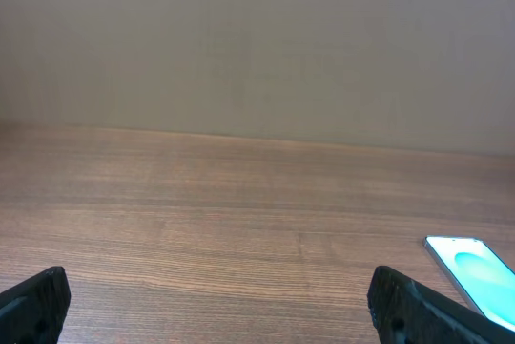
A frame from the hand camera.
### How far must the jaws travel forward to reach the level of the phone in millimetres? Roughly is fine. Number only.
162

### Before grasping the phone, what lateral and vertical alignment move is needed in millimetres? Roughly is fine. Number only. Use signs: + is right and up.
279, -172

